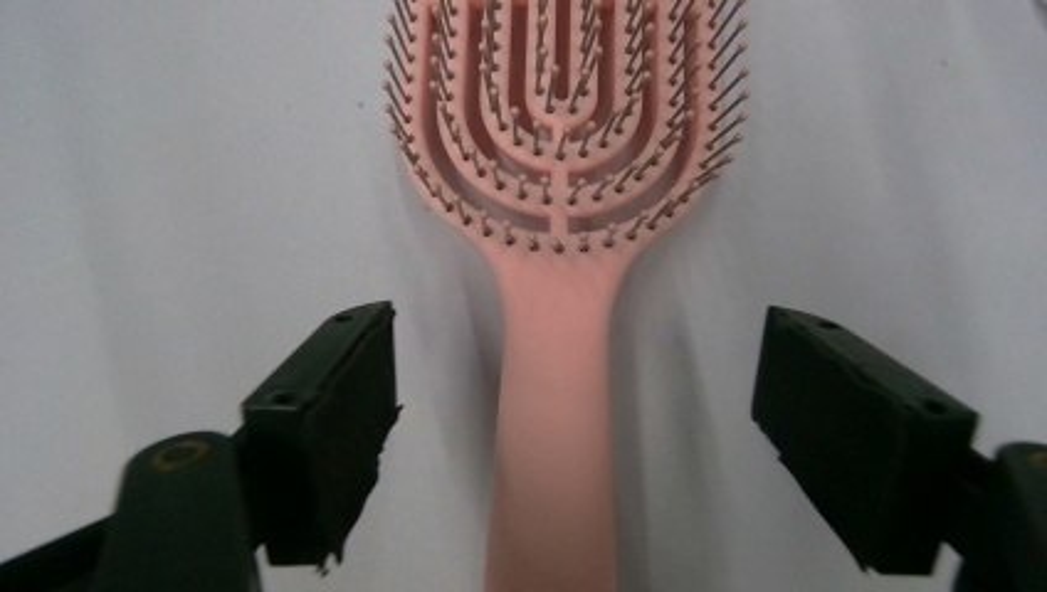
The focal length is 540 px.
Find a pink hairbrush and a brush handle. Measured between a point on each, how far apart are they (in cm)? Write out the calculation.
Pink hairbrush: pixel (564, 112), depth ≈ 11.1 cm
Brush handle: pixel (551, 536), depth ≈ 9.8 cm
Offset in the image plane ≈ 8.2 cm
Depth offset = 11.1 - 9.8 = 1.3 cm
Distance = √(offset in the image plane² + depth offset²) = √(8.2² + 1.3²) = 8.3 cm
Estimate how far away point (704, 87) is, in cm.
11.6
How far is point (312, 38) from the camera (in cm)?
12.7
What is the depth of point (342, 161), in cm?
12.6
